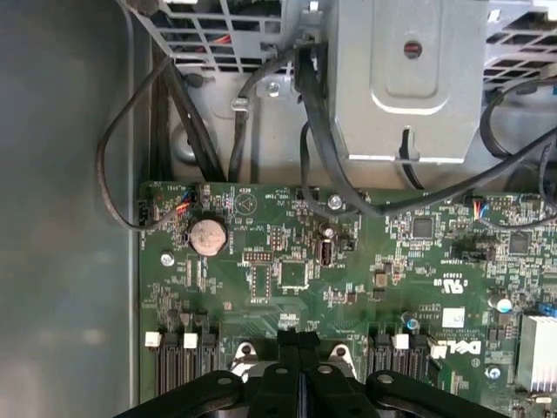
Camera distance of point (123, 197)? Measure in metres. 0.183
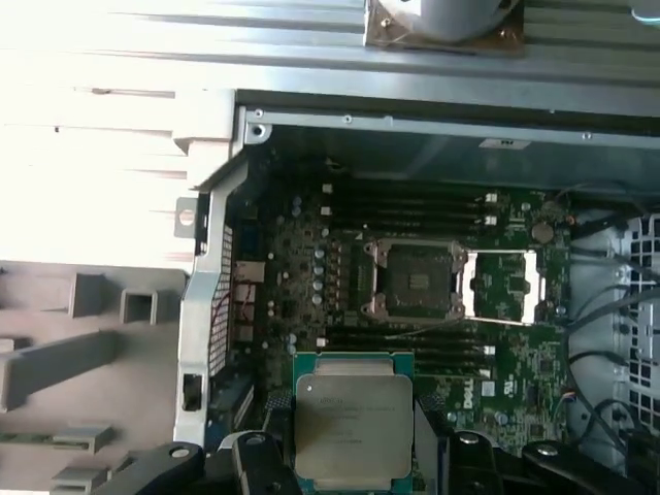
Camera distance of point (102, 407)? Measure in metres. 0.372
